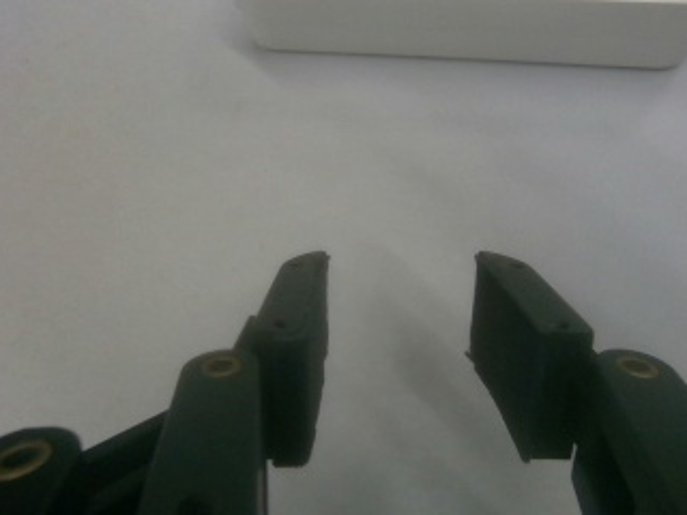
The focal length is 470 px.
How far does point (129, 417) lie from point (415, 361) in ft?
0.272

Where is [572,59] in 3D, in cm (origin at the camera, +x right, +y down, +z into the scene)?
(8.3, -7.2, 16.6)

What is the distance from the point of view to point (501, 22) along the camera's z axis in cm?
15.6

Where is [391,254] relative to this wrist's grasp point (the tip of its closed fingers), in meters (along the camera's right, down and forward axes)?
(0.003, -0.007, 0.035)

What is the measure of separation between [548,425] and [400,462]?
0.204 ft

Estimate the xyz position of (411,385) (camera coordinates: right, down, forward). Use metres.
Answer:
(0.019, 0.036, 0.132)

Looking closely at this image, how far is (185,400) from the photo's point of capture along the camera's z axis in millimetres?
63

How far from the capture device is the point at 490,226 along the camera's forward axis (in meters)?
0.149

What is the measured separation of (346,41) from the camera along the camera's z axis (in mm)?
172

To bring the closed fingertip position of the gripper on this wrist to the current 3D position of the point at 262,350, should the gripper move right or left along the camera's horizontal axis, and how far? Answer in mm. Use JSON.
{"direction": "left", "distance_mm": 25}

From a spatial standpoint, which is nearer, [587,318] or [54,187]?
[587,318]

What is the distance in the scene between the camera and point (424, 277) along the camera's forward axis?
0.144 meters

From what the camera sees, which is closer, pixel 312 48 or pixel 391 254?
pixel 391 254

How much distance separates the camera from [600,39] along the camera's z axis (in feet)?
0.514

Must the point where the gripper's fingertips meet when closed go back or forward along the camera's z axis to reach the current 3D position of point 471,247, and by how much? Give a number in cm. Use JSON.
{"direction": "forward", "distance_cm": 3.4}

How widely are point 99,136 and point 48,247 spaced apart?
0.045 m

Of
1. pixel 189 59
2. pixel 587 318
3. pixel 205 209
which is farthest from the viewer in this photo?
pixel 189 59

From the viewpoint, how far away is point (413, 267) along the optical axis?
14.5 cm

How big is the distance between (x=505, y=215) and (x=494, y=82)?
0.182 ft

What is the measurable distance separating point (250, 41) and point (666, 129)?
158 mm

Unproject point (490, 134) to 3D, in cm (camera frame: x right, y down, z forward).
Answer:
(5.2, -4.3, 16.2)

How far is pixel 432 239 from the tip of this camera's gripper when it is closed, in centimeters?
4.1

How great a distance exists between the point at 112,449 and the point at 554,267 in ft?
0.415

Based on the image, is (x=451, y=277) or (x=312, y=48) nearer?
(x=451, y=277)

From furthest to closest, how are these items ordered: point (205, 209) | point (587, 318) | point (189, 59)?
point (189, 59)
point (205, 209)
point (587, 318)

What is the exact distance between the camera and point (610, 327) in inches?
5.26

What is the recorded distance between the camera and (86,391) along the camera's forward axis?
0.452 ft
